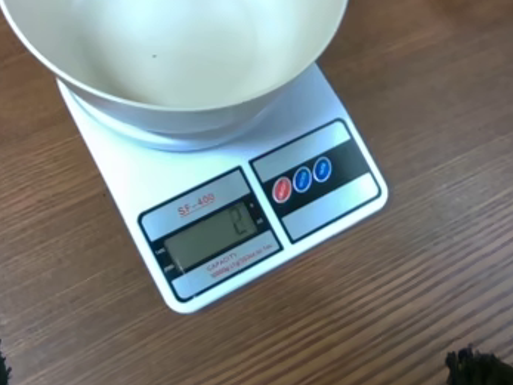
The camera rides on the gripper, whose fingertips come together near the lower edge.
1. How far does the arm still need to advance before the fingertips are even with the scale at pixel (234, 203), in cm?
~18.0 centimetres
2. left/right distance from the fingertips to the scale
Answer in cm.
0.4 centimetres to the left
